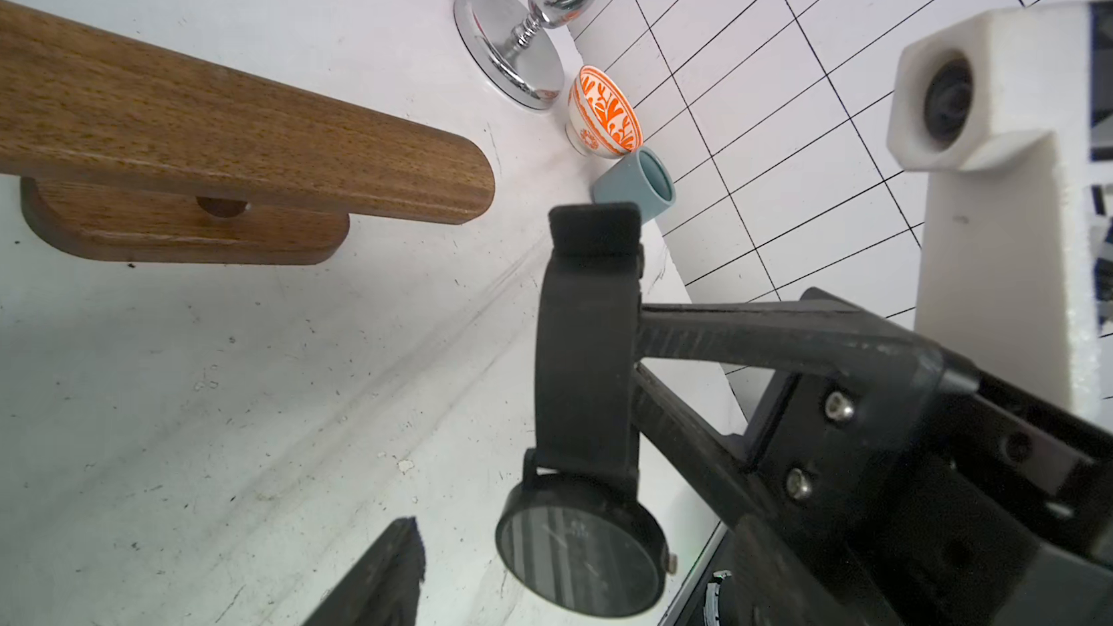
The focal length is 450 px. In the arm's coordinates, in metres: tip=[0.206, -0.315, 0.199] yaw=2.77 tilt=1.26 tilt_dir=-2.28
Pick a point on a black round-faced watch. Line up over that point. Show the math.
Black round-faced watch: pixel (581, 546)
Spot straight below the gripper: (269, 594)
Offset right in the picture ≈ 0.015 m
Offset up in the picture ≈ 0.000 m
Picture right, in the arm's axes = (cos(yaw), sin(yaw)) = (cos(2.77), sin(2.77)) = (-0.932, 0.363)
Picture up, in the arm's axes = (-sin(yaw), cos(yaw)) = (-0.363, -0.932)
Move = offset right × picture right + offset up × picture up = 0.015 × (-0.932, 0.363) + 0.000 × (-0.363, -0.932) = (-0.014, 0.005) m
New position = tip + move = (0.206, -0.315) + (-0.014, 0.005) = (0.192, -0.310) m
Length of the move = √((-0.014)² + 0.005²) = 0.015 m
Lined up already (within 0.02 m)? 0.015 < 0.02, so yes
